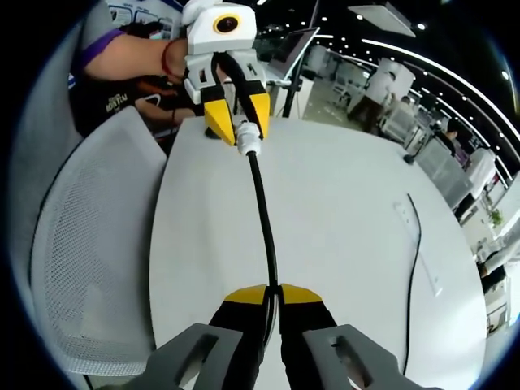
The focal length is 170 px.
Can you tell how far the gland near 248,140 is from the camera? Roughly 5.3 inches.
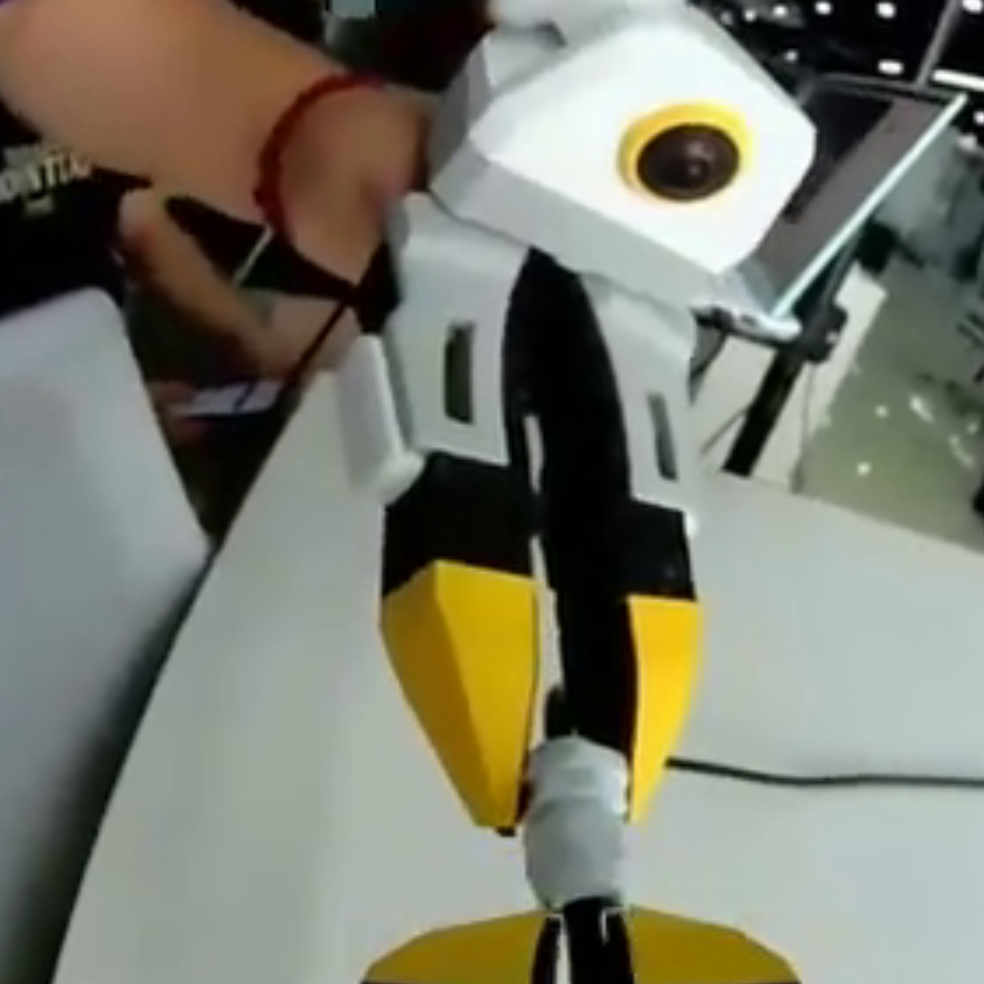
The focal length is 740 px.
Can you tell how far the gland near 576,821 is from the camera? Roughly 4.7 inches.
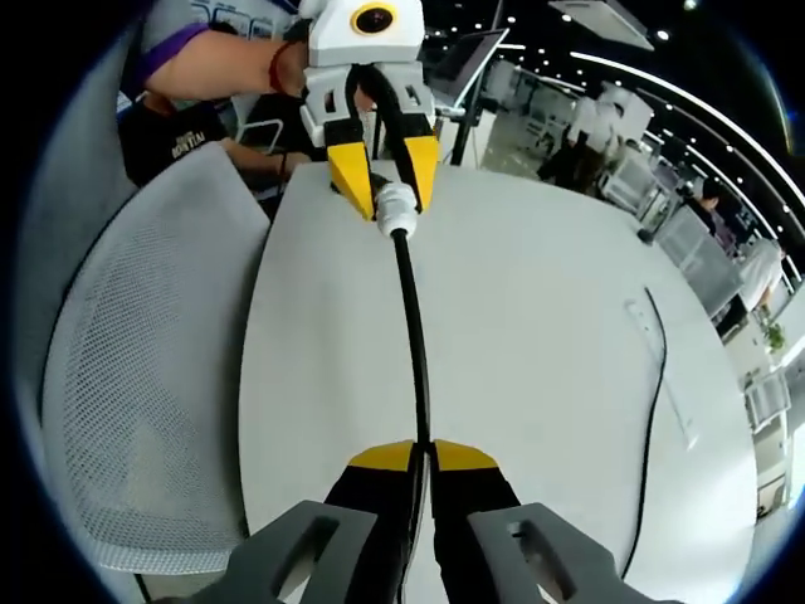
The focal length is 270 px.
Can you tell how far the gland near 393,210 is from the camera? Roughly 4.6 inches.
